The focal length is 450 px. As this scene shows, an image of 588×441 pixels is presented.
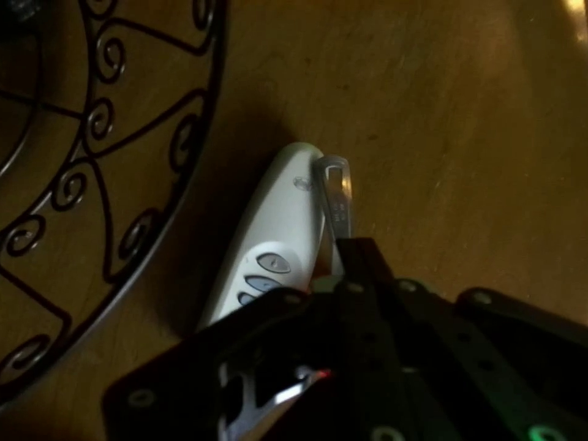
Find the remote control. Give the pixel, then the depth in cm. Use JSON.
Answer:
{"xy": [279, 215], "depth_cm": 24.3}

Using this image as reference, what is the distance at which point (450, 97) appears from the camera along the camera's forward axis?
294mm

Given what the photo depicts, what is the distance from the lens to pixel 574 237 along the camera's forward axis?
0.339 metres

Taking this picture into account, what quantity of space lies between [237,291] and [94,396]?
9.7 centimetres

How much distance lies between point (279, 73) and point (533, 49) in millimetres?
181

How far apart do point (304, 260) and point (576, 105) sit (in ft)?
0.765

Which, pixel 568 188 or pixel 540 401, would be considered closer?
pixel 540 401

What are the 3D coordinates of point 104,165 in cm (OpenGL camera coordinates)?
(-9.9, 2.9, -23.0)

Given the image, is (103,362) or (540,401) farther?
(103,362)

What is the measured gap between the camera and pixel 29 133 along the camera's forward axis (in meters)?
0.213

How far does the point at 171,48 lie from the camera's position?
235 mm

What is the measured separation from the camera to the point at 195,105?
24.2 cm

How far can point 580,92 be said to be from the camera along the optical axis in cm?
33.0

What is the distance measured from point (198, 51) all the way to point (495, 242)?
0.229 metres

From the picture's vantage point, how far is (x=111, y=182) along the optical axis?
9.12 inches

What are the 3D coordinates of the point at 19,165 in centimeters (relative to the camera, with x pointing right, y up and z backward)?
(-13.5, 2.7, -21.4)

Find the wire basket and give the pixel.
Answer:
(170, 215)

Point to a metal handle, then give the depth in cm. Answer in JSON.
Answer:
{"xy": [338, 202], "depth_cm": 24.4}

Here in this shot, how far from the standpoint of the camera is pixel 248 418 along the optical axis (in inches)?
4.17

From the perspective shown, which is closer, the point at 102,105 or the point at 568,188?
the point at 102,105
